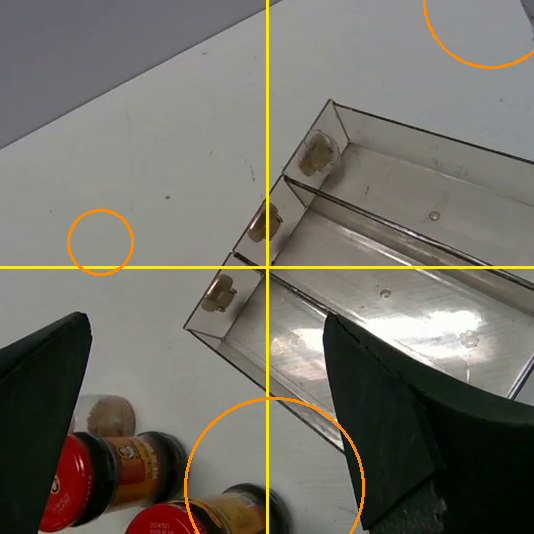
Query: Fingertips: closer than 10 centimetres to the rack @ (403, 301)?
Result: no
